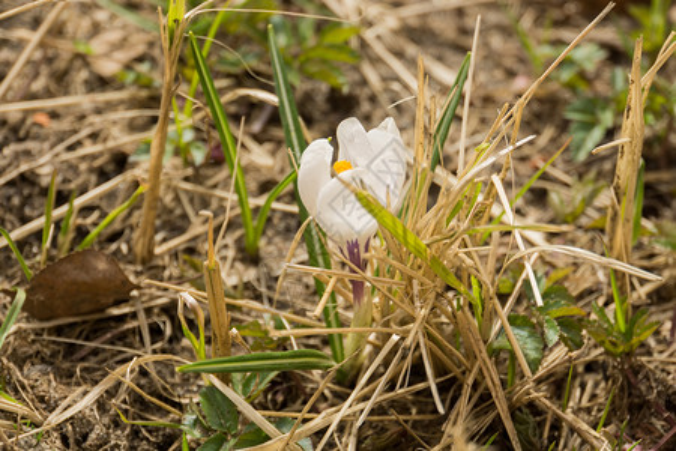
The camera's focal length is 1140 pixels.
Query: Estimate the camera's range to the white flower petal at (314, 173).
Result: 41.8 cm
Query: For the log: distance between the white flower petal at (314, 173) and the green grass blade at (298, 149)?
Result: 6.2 cm
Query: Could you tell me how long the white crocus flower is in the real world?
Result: 6.8 cm
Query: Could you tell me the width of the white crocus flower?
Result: 4.0 cm
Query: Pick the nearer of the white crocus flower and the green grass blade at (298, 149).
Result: the white crocus flower
